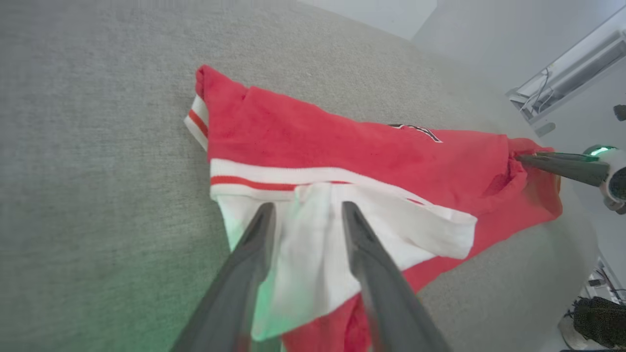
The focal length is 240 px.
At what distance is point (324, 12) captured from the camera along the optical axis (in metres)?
0.313

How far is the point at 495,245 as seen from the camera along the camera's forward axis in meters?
0.237

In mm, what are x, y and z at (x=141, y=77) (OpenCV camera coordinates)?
(-106, -67, 143)

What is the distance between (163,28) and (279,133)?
0.430 feet

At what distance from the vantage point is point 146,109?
135mm

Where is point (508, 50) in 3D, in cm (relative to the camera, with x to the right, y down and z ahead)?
(76.1, -53.2, 89.1)

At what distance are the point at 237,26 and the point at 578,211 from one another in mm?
621

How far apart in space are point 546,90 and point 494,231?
235.8cm

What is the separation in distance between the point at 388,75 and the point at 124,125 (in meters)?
0.266

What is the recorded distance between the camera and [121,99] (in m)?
0.131

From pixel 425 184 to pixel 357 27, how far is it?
26.5 cm

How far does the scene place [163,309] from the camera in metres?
0.102

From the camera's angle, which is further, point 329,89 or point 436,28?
point 436,28

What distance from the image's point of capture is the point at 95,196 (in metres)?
0.107

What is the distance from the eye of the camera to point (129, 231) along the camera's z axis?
10.8 centimetres

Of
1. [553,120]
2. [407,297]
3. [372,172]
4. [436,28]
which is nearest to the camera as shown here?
[407,297]

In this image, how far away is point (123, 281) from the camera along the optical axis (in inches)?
3.93

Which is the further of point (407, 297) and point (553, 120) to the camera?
point (553, 120)

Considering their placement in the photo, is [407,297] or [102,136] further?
[102,136]

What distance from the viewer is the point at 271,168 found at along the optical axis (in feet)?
0.410

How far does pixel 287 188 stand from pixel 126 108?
10.2cm

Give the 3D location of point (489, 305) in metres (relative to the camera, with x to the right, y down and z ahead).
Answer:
(0.152, 0.103, 0.200)

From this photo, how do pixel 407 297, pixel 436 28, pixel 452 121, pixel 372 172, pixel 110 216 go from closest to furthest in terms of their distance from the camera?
pixel 407 297, pixel 110 216, pixel 372 172, pixel 452 121, pixel 436 28
